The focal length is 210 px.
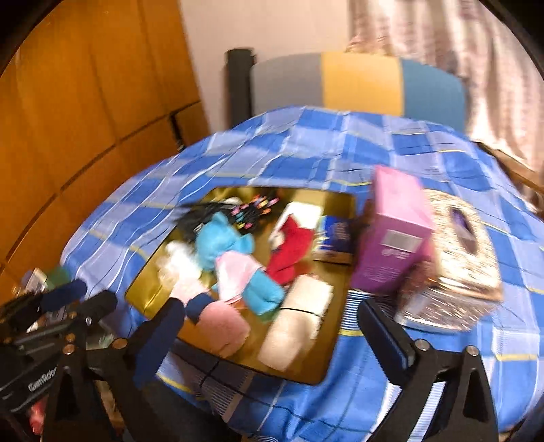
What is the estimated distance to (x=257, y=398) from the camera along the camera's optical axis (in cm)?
17.2

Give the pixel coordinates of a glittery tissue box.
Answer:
[459, 258]

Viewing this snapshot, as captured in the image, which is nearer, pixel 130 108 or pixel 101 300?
pixel 101 300

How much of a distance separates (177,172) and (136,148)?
49.5 centimetres

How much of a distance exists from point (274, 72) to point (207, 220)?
0.980 meters

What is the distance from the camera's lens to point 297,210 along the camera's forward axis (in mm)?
347

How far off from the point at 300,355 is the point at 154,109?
1.293m

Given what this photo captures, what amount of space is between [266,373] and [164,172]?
745mm

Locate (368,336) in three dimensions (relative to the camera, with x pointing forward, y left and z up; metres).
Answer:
(0.090, -0.050, -0.051)

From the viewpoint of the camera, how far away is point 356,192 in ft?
1.303

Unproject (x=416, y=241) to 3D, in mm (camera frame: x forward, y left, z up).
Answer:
(159, -135, -4)

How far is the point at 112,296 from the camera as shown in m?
0.129

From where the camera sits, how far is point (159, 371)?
0.205 meters

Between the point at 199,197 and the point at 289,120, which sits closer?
the point at 199,197

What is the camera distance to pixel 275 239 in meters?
0.281

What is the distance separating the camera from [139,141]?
33.78 inches

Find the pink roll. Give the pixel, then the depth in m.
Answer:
(221, 330), 0.203 m

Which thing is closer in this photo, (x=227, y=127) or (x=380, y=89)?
(x=380, y=89)

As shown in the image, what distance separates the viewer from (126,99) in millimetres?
687
